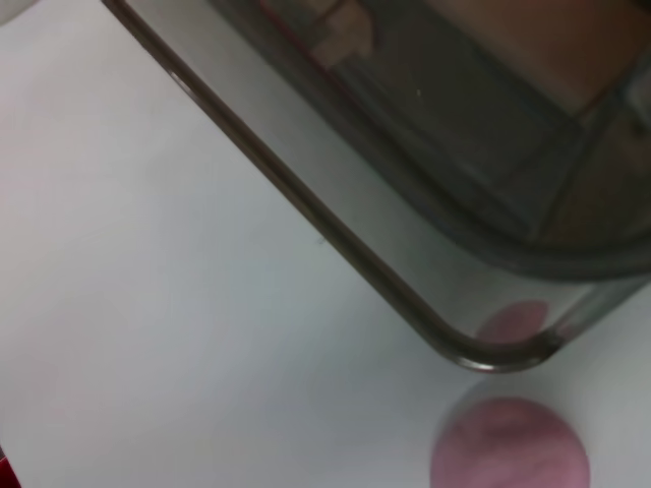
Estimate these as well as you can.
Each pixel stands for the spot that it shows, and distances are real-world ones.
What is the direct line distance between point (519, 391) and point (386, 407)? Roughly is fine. 7 cm
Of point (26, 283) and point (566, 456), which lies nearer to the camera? point (566, 456)
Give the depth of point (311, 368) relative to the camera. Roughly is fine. 34 cm
